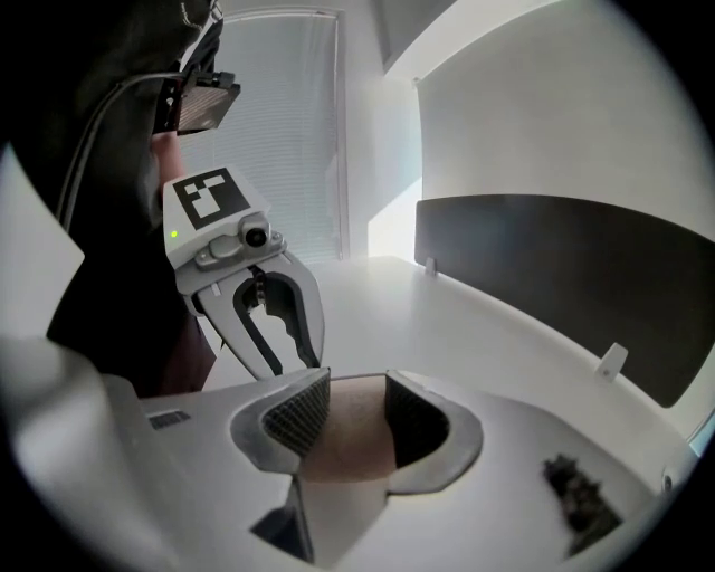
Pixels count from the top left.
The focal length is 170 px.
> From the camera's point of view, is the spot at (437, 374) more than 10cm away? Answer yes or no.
yes
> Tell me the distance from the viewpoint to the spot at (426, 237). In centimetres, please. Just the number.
54.8
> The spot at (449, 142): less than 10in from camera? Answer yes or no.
no
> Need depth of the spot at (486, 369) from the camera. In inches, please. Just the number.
7.4
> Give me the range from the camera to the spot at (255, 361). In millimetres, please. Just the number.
100
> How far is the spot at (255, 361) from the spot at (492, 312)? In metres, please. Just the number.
0.428
